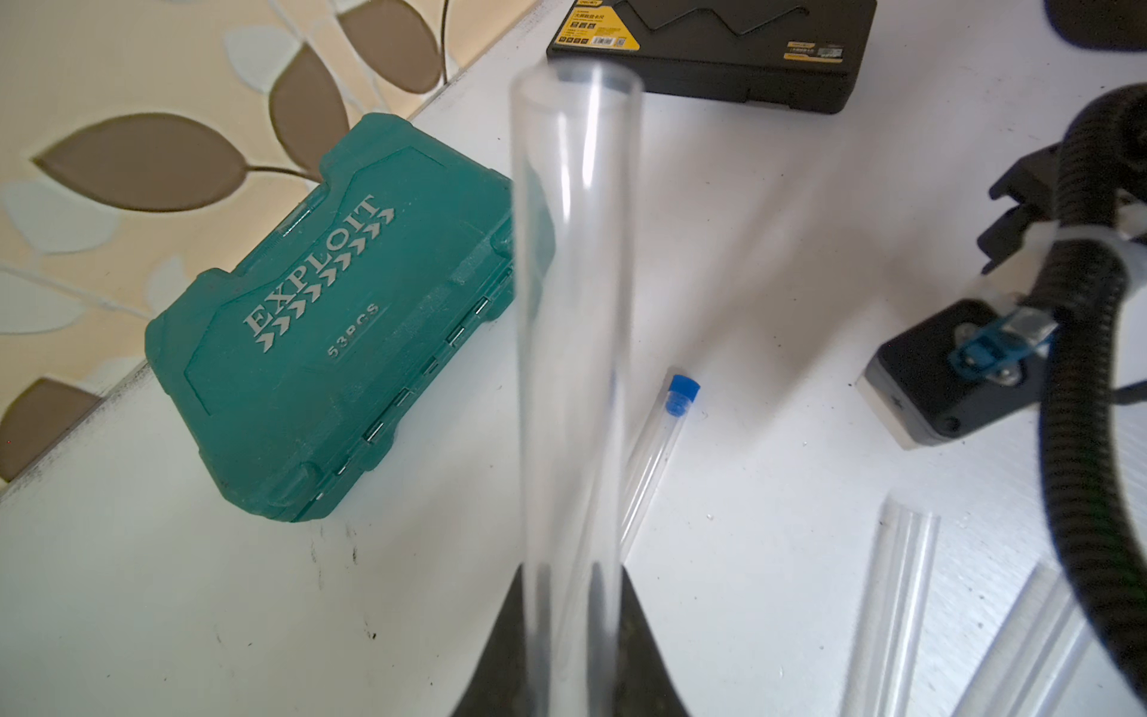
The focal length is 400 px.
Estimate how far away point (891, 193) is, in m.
0.261
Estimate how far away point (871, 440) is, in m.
0.211
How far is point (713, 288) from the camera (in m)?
0.261
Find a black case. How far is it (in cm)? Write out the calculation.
Position in the image: (738, 51)
Opposite edges: (548, 56), (862, 56)
Size in pixels = 862 - 548 = 314 px
Physical size ≈ 23.8 cm
Depth = focal length * physical size / size in pixels = 400 * 23.8 / 314 = 30.3 cm
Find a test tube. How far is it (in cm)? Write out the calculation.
Position in the image: (659, 434)
Opposite edges: (621, 523), (684, 376)
Size in pixels = sqrt((684 - 621)^2 + (523 - 376)^2) = 160 px
Physical size ≈ 8.5 cm
Depth = focal length * physical size / size in pixels = 400 * 8.5 / 160 = 21.2 cm
